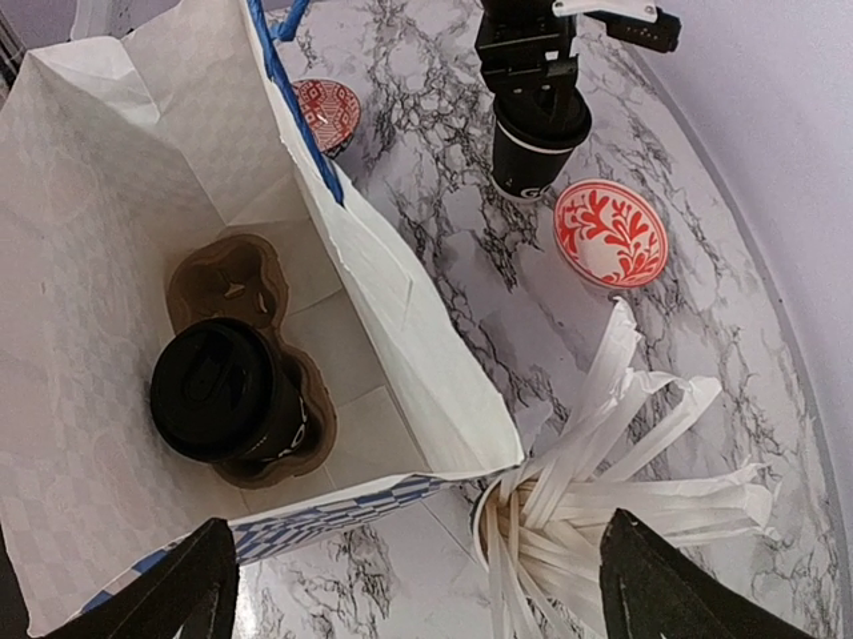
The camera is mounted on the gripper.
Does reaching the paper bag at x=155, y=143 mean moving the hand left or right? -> left
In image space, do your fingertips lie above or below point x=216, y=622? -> above
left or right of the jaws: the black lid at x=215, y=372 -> left
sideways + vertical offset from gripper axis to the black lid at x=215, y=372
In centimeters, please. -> 11 to the left; 5 down
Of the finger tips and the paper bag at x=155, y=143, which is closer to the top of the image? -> the paper bag at x=155, y=143
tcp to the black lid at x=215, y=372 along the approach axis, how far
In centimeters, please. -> 15
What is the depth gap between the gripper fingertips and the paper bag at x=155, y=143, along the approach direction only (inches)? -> 8
